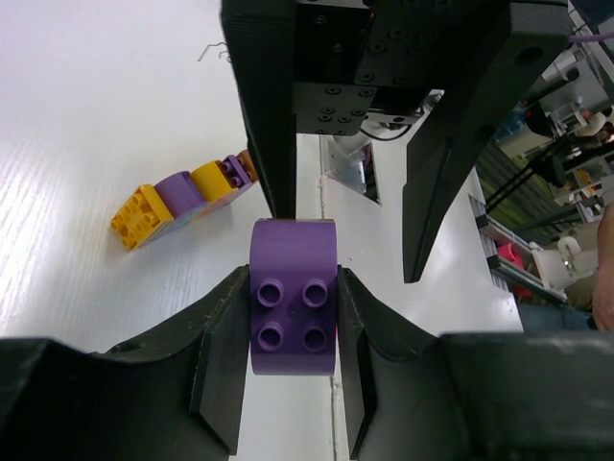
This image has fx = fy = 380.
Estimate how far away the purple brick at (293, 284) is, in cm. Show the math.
Physical span ≈ 5.8 cm
Edges: (293, 221), (293, 374)
Span in pixels = 374 − 221 = 153 px
Depth = focal length × physical span ÷ span in pixels = 380 × 5.8 ÷ 153 = 14.4 cm
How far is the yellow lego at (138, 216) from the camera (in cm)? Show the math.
Physical span ≈ 3.3 cm
Edges: (126, 201), (153, 235)
Span in pixels = √((153 − 126)² + (235 − 201)²) = 43 px
Depth = focal length × physical span ÷ span in pixels = 380 × 3.3 ÷ 43 = 29.2 cm
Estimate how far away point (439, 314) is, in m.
0.605
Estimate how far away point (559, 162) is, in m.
2.870
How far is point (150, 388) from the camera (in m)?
0.054
